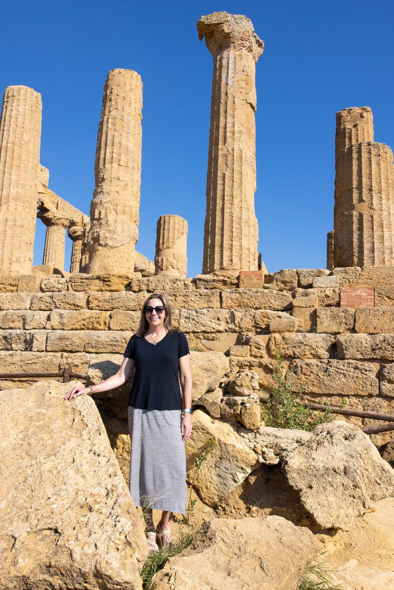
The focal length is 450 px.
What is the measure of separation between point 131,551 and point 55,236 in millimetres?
20572

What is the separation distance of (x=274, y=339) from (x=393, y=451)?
6.80 feet

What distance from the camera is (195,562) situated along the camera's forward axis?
2.67 metres

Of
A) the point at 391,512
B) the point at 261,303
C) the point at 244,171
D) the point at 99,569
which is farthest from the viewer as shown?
the point at 244,171

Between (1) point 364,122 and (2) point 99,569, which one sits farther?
(1) point 364,122

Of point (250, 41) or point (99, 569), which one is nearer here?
point (99, 569)

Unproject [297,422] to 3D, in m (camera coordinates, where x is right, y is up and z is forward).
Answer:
(1.17, -1.49, 5.28)

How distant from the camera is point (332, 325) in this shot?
6.67 metres

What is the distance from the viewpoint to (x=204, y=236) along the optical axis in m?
9.53

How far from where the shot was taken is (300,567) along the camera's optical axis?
2.68m

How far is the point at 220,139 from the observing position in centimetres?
955

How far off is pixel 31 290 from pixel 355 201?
22.6ft

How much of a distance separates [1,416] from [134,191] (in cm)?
771

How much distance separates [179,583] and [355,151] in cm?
901

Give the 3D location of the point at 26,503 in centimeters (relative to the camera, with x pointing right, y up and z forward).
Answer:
(-95, -116, 252)

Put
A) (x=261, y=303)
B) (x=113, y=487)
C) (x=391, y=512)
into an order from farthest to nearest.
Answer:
(x=261, y=303)
(x=391, y=512)
(x=113, y=487)

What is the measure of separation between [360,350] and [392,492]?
8.87 feet

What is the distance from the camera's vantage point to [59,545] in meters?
2.26

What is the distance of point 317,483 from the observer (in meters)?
3.56

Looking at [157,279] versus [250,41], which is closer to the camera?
[157,279]

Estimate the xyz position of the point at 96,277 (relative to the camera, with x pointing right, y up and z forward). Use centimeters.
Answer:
(-196, 34, 883)

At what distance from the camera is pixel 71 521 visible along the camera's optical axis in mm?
2401

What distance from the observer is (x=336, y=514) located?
11.4 ft
